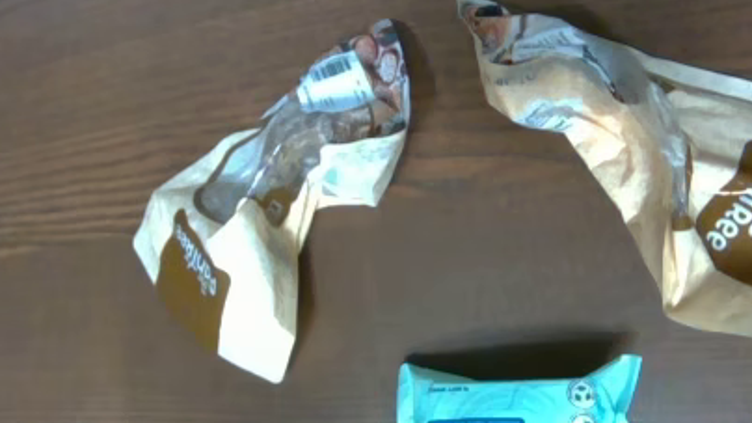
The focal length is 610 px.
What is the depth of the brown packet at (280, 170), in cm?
36.5
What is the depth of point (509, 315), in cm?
33.7
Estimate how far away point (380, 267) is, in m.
0.362
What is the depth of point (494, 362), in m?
0.337
